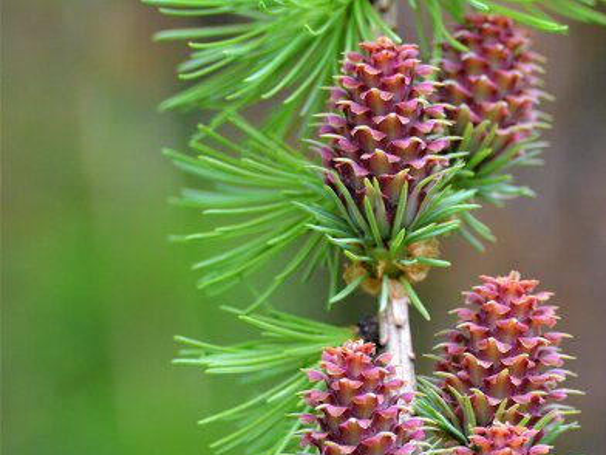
I'd like the distance from the camera to point (535, 341). Tell me briefly.

The camera is 18.7 cm from point (535, 341).

I'd like the distance from the camera to the purple-red cone at (385, 129). Tell me briefly.

The camera is 18.9 cm from the purple-red cone at (385, 129).

I'd like the distance from the camera to the thin stem at (401, 355). Tell me briefly.

The camera is 19.5 cm from the thin stem at (401, 355).

I'd like the distance from the camera to point (541, 410). Tell me briefly.

The camera is 18.9 cm from point (541, 410).

I'd like the distance from the camera to point (489, 454). Tell me briefly.

The camera is 17.7 cm from point (489, 454).

I'd like the distance from the camera to point (510, 112). Tell me briefly.

The camera is 20.8 cm from point (510, 112).

